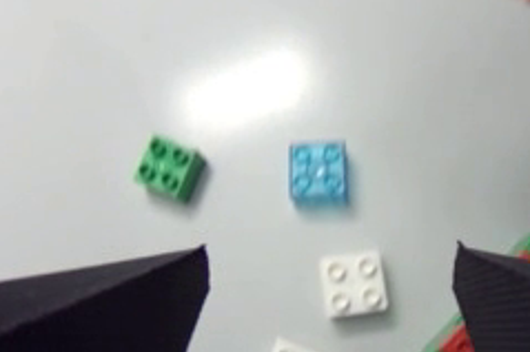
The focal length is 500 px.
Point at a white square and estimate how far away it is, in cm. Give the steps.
Location: (353, 273)
Endpoints: (321, 289), (385, 280)
Apparent span = sqrt((385 - 321)^2 + (289 - 280)^2) = 65 px
Physical span: about 3.3 cm
Depth = focal length * physical span / apparent span = 500 * 3.3 / 65 = 25.4 cm
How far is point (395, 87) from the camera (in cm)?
30.8
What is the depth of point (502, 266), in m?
0.083
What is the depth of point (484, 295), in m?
0.090
